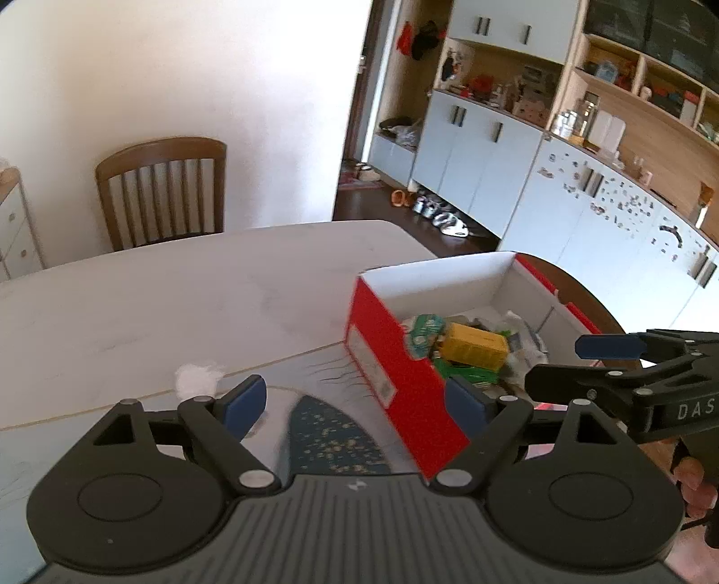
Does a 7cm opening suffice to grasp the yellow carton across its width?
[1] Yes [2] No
1
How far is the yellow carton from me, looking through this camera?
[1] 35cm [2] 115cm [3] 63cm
1
